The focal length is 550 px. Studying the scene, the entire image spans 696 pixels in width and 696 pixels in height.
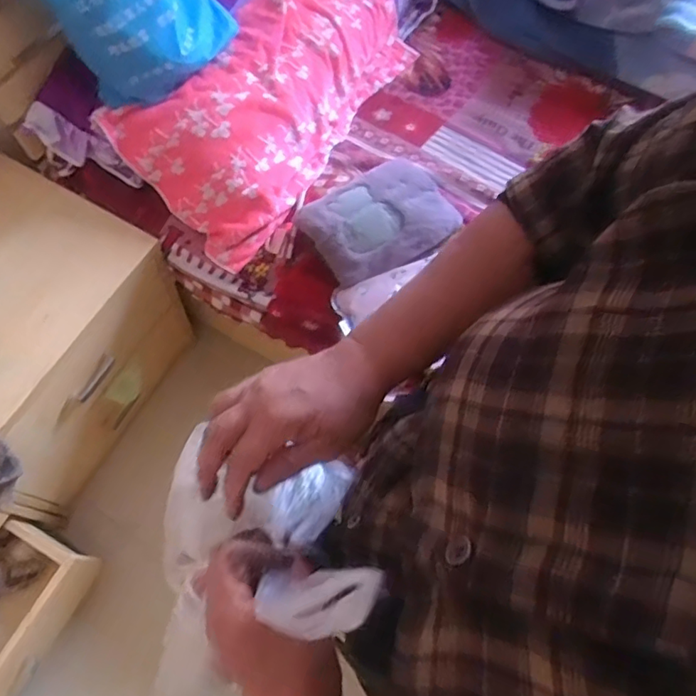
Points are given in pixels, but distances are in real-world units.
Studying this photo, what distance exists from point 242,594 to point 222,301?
30.75 inches

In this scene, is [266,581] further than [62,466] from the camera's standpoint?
No

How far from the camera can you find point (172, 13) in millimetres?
846

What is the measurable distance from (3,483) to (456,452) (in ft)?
2.85

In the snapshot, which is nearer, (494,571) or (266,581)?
(494,571)

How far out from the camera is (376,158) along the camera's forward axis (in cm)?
108.2

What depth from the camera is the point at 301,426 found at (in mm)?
341

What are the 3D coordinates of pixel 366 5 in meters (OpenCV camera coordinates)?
(0.035, -0.682, 1.092)

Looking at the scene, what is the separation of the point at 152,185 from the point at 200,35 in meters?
0.27

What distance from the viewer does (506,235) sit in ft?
1.17

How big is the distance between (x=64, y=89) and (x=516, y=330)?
1034 mm

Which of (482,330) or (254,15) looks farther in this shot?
(254,15)

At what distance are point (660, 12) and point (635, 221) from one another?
1161 mm

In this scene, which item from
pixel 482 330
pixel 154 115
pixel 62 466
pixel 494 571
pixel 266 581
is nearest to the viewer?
pixel 494 571

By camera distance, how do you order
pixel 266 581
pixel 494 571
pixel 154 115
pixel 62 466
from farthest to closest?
pixel 62 466
pixel 154 115
pixel 266 581
pixel 494 571

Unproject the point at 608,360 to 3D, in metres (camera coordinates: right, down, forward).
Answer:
(0.098, 0.004, 0.218)

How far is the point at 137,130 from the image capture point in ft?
3.00

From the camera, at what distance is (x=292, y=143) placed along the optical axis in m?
0.99

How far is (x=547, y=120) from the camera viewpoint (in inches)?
45.99

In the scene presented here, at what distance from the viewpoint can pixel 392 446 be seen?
0.39 m

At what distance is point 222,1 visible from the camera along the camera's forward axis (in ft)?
3.37

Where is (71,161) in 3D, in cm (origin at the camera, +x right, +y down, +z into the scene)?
(-50.8, -34.3, 97.5)

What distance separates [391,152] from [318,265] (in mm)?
311
